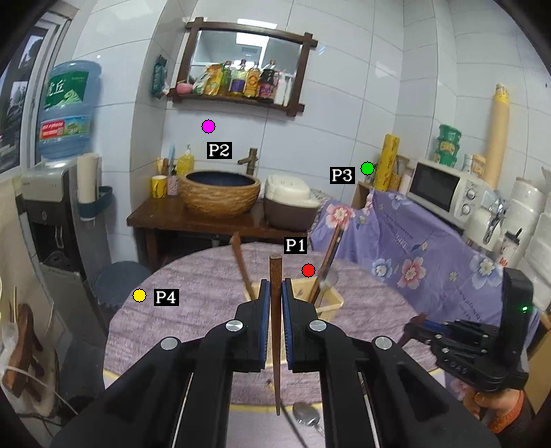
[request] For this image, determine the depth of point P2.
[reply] Roughly 104.1 cm from the viewpoint.
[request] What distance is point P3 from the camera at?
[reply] Point P3 sits about 133.1 cm away.
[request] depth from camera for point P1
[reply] 64.0 cm.
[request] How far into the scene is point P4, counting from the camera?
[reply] Point P4 sits about 40.2 cm away.
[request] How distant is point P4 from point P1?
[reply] approx 48.1 cm
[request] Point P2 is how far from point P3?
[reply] Straight line: 107.1 cm.
